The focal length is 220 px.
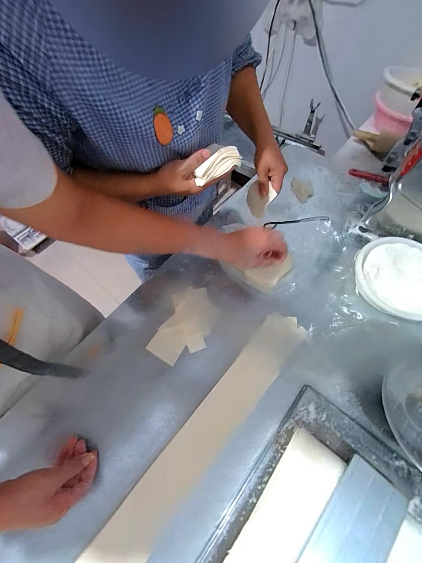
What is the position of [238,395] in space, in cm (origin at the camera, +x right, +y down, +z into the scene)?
(5.7, 23.3, 46.0)

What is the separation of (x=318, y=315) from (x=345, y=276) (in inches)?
5.26

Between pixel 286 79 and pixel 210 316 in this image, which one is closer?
pixel 210 316

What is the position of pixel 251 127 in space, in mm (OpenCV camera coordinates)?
(92, -347, 507)

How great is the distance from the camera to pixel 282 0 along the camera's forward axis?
87.1cm

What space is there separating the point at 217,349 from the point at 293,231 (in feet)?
1.25

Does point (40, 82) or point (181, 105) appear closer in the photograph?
point (40, 82)

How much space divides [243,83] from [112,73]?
0.34 metres

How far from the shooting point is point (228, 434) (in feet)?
1.42

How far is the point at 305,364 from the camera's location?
0.47 m

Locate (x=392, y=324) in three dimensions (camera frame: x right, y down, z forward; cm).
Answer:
(40.5, 9.7, 50.1)

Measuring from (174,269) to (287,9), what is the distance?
1163mm

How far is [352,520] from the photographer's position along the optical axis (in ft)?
1.11

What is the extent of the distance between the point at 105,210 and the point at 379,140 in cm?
88.0

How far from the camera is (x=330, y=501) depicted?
35.8cm

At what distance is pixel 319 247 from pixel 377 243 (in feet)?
0.41

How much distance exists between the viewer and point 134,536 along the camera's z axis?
0.38 meters

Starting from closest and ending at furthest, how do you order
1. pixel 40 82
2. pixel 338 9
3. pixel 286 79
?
pixel 40 82 → pixel 338 9 → pixel 286 79

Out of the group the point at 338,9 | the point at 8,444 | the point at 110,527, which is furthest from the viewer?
the point at 338,9

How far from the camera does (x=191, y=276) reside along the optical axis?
583 millimetres

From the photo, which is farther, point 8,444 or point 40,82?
point 8,444

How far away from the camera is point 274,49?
1.09 metres

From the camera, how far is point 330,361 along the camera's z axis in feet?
1.55
